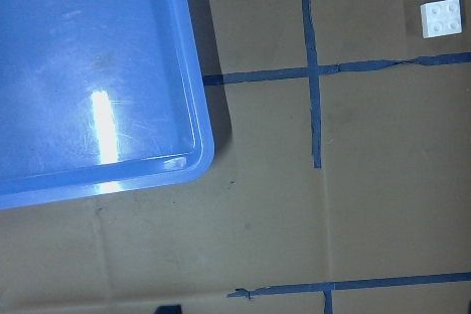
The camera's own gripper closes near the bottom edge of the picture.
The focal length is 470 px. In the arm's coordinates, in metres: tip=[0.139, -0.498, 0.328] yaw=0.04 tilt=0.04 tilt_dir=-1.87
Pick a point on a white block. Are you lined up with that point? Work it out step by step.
White block: pixel (441, 14)
Where the gripper would land: (304, 151)
Error right in the image ≈ 0.130 m
Error up in the image ≈ 0.133 m
Image right, in the arm's axes = (cos(yaw), sin(yaw)) = (cos(0.04), sin(0.04)) = (0.999, 0.040)
Image up, in the arm's axes = (-sin(yaw), cos(yaw)) = (-0.040, 0.999)
Move = error right · image right + error up · image up = 0.130 · (0.999, 0.040) + 0.133 · (-0.040, 0.999) = (0.125, 0.138) m
New position = tip + move = (0.139, -0.498) + (0.125, 0.138) = (0.264, -0.360) m
Distance to move = √(0.125² + 0.138²) = 0.186 m
Lined up (within 0.02 m)? 0.186 ≥ 0.02, so no
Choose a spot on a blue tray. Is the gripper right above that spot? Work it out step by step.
Blue tray: pixel (86, 97)
Where the gripper would land: (304, 151)
Error right in the image ≈ -0.224 m
Error up in the image ≈ 0.062 m
Image right, in the arm's axes = (cos(yaw), sin(yaw)) = (cos(0.04), sin(0.04)) = (0.999, 0.040)
Image up, in the arm's axes = (-sin(yaw), cos(yaw)) = (-0.040, 0.999)
Move = error right · image right + error up · image up = -0.224 · (0.999, 0.040) + 0.062 · (-0.040, 0.999) = (-0.226, 0.053) m
New position = tip + move = (0.139, -0.498) + (-0.226, 0.053) = (-0.087, -0.445) m
Distance to move = √((-0.226)² + 0.053²) = 0.232 m
Lined up (within 0.02 m)? 0.232 ≥ 0.02, so no
